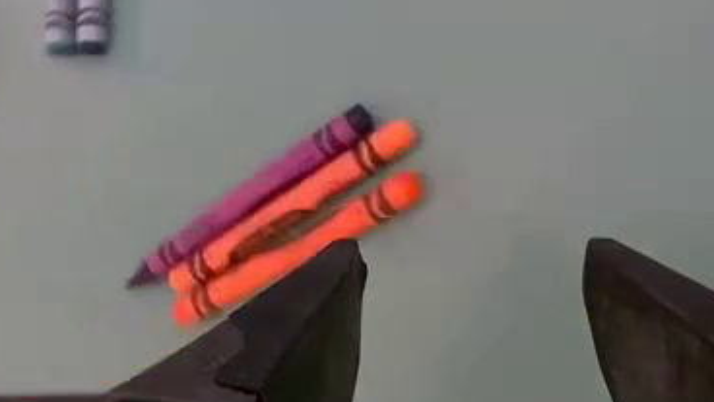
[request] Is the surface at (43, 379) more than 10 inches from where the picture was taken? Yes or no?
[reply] no
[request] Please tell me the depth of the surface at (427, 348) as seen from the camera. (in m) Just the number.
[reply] 0.165
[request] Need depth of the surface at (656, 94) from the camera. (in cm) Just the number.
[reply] 14.6
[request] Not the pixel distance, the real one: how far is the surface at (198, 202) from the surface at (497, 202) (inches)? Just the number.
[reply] 3.7
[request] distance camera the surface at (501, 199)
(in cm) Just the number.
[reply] 16.0
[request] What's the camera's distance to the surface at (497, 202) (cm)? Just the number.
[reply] 16.1
